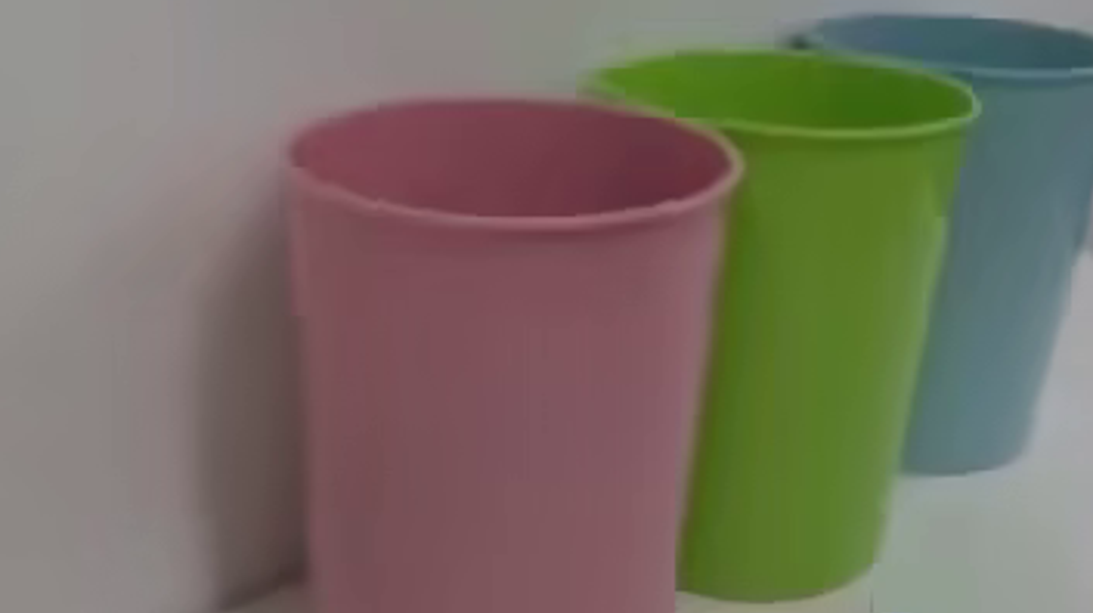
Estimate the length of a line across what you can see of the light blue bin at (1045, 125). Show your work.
Real size ≈ 26.3 cm
Edges: (962, 17), (962, 472)
Size in pixels = 472 - 17 = 455 px
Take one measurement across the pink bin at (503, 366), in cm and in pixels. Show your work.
Real size ≈ 14.2 cm
Edges: (308, 434), (692, 434)
Size in pixels = 692 - 308 = 384 px
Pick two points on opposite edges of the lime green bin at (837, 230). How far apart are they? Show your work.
Real size ≈ 25.6 cm
Edges: (772, 52), (872, 562)
Size in pixels = √((872 - 772)² + (562 - 52)²) = 520 px
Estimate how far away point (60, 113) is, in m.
0.433
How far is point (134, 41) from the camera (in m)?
0.442
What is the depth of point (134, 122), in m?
0.452
